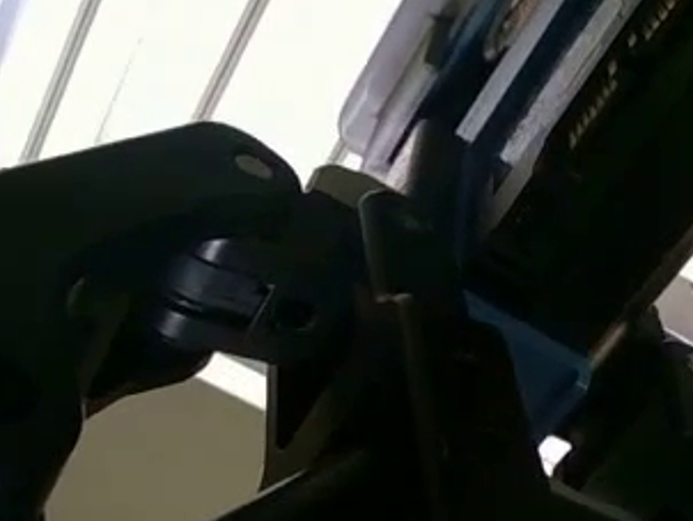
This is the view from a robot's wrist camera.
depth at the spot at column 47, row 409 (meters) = 0.07
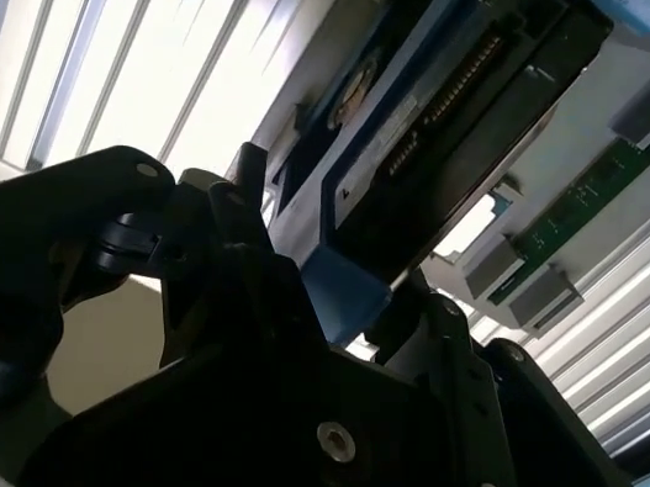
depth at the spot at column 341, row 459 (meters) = 0.07
